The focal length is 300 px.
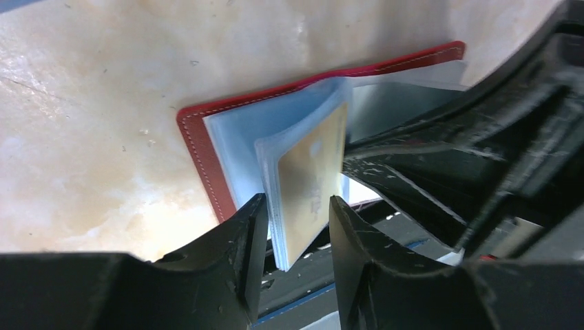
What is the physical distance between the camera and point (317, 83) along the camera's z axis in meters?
0.150

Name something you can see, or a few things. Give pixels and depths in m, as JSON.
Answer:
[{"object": "yellow-orange credit card", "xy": [310, 179], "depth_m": 0.151}]

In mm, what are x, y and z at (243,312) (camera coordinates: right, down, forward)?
(-15, 42, 85)

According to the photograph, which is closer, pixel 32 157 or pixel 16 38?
pixel 16 38

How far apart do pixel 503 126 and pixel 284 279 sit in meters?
0.209

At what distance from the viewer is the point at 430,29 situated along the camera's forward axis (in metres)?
0.157

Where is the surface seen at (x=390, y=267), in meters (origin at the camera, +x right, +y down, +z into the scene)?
(0.019, 0.021, 0.062)

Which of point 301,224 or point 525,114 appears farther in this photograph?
point 301,224

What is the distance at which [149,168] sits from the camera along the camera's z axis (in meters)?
0.148

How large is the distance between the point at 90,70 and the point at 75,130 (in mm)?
28

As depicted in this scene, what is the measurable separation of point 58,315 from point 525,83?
0.389 feet

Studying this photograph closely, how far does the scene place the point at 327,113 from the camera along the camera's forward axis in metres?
0.142

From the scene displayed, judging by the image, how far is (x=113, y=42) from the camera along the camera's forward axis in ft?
0.366

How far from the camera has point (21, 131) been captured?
11.8 cm

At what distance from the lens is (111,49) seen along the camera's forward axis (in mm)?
112

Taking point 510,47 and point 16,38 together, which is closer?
point 16,38

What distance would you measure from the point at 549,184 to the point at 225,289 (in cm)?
10.6

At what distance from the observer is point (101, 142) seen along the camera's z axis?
0.432 ft
